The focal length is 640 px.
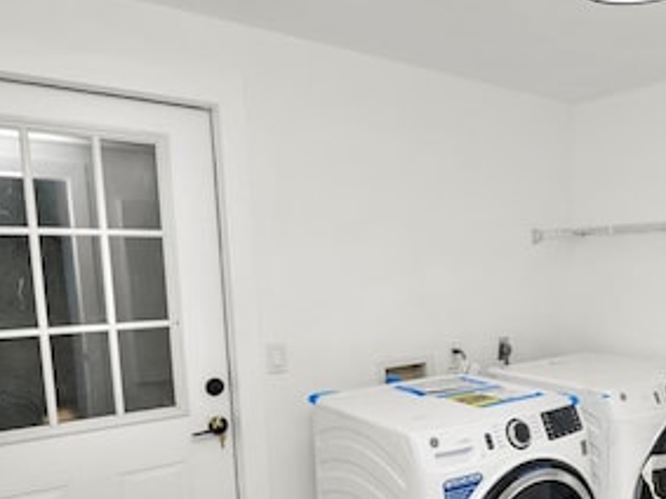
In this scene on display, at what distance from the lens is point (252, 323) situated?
238 cm

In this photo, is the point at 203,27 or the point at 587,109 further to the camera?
the point at 587,109

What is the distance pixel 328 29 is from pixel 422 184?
0.71m

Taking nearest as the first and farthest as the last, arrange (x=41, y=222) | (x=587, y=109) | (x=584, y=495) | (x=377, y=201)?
(x=584, y=495) → (x=41, y=222) → (x=377, y=201) → (x=587, y=109)

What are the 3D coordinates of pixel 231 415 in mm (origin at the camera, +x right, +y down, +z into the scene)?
(-344, 606, 2382)

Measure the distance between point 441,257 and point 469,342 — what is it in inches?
16.5

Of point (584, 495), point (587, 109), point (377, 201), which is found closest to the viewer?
point (584, 495)

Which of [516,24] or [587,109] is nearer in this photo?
[516,24]

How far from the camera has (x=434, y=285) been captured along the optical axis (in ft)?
9.19

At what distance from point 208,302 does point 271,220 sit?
1.21ft

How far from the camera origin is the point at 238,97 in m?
2.42

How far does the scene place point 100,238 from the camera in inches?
89.3

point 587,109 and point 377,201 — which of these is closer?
point 377,201

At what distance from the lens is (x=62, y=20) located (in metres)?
2.20

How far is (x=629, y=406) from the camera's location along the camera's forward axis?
2.07 meters

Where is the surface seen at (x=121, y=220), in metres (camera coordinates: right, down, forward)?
(-0.64, -0.07, 2.31)

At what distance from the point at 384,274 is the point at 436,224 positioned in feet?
1.16

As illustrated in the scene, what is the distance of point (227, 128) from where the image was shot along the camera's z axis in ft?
7.88

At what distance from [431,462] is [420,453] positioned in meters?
0.04

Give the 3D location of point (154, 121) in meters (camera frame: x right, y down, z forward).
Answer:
(-0.54, -0.39, 2.35)

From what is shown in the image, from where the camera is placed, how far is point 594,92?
118 inches

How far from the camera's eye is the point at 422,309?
2766mm

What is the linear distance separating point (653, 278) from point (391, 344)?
125 centimetres
